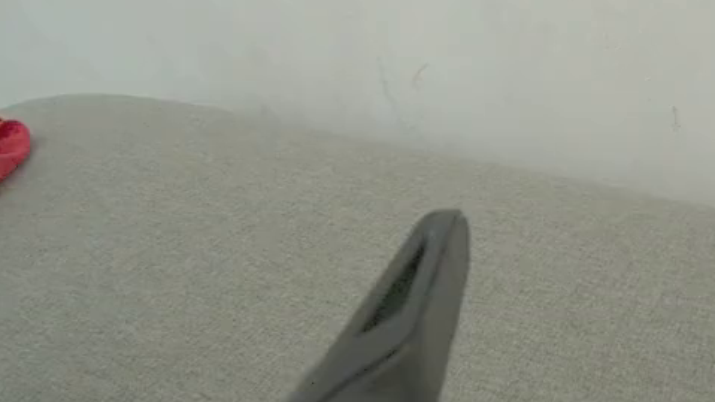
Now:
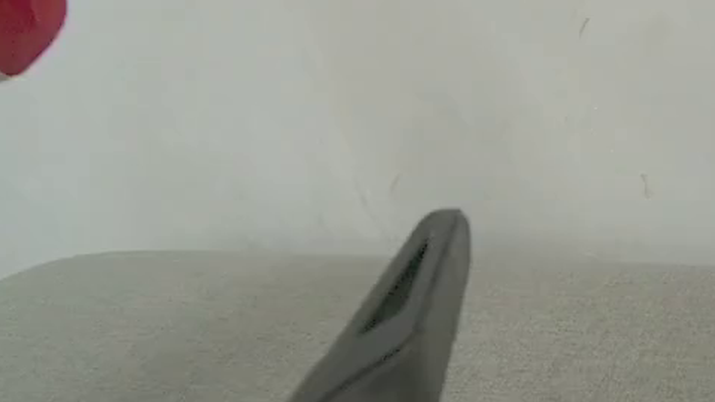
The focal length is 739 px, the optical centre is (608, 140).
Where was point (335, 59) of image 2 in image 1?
out of view
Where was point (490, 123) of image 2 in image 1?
[526, 28]
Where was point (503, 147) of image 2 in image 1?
[535, 54]
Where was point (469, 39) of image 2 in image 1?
out of view
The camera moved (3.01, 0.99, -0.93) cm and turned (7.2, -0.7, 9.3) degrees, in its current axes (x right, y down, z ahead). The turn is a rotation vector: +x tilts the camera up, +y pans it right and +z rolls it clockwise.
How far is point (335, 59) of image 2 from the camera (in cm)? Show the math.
Same point in image 1: out of view, so can't triangulate
Depth ≈ 60.7 cm
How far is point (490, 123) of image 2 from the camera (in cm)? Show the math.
Same point in image 1: (526, 28)
Lens distortion: small
Without the rotation = (526, 28) rotated by (-7.2, 0.7, -9.3) degrees = (527, 135)
Parallax in x = 527 - 490 = 37 px
Pixels from centre = 527 - 608 = -81 px
Depth = (focal length × move right - pixels from centre × move ahead) / parallax = (739 × 3.01 - (-81) × (-0.93)) / 37 = (2224.39 - 75.33) / 37 = 2149.06 / 37 = 58.1 cm
